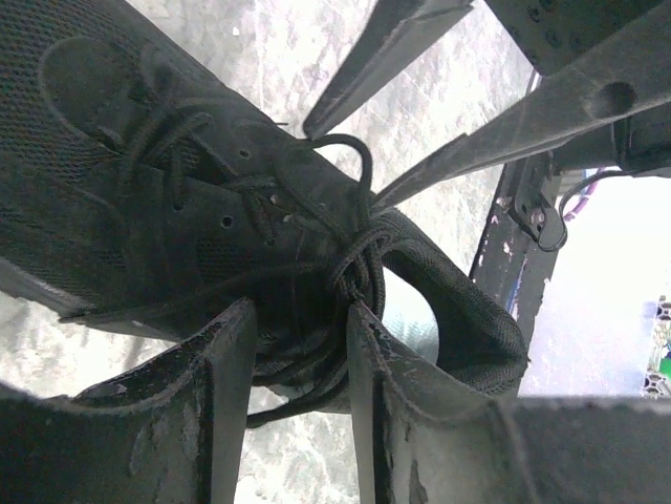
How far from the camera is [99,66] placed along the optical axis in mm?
124

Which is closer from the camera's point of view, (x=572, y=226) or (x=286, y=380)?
(x=286, y=380)

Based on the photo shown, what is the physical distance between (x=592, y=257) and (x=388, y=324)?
428 mm

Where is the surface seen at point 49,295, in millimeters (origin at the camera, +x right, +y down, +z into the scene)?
(-97, 15, 149)

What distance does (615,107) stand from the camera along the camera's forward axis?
0.333ft

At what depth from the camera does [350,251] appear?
0.139m

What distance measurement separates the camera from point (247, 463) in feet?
0.778

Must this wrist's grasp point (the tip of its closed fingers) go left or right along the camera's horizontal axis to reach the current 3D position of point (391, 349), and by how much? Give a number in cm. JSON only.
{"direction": "right", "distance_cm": 2.4}

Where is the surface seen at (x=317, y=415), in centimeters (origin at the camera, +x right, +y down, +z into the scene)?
(-1.1, 9.7, 26.8)

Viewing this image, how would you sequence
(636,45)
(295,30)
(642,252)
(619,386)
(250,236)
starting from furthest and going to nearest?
(642,252) > (619,386) > (295,30) > (250,236) > (636,45)

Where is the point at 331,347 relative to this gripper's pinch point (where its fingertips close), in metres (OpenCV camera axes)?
(0.010, 0.014, 0.004)

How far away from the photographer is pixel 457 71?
1.171ft

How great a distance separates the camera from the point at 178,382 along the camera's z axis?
0.079 m

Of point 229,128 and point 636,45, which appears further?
point 229,128

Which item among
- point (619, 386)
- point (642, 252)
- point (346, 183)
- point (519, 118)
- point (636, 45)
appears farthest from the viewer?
point (642, 252)

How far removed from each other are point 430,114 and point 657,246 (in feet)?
1.953

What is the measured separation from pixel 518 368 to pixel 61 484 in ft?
0.599

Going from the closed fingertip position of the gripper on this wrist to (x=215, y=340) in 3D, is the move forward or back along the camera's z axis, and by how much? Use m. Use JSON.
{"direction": "back", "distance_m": 0.046}

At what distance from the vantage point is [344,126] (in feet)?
0.913

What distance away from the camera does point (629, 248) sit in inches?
24.96

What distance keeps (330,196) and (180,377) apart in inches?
3.43

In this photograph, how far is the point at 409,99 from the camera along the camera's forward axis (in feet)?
1.044

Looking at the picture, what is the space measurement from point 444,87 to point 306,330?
0.261m

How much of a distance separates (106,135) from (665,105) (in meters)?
0.395

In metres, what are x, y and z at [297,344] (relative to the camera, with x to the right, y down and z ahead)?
(-0.013, 0.032, 0.155)

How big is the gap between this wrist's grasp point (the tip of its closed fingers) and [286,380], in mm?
31

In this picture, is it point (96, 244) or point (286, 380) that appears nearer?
point (96, 244)
